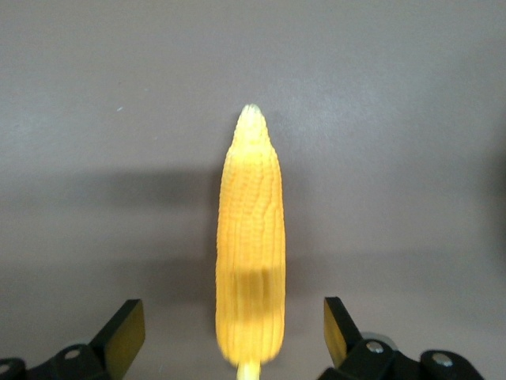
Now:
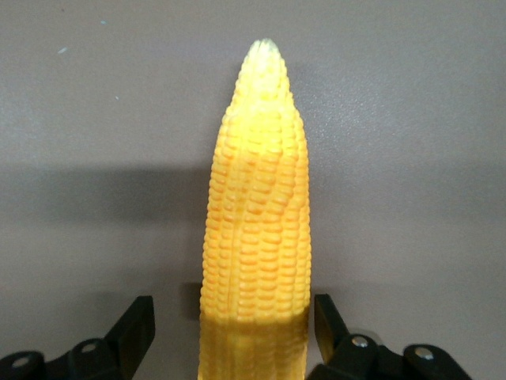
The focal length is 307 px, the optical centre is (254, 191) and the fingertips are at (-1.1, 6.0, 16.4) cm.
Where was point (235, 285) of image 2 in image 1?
[237, 257]
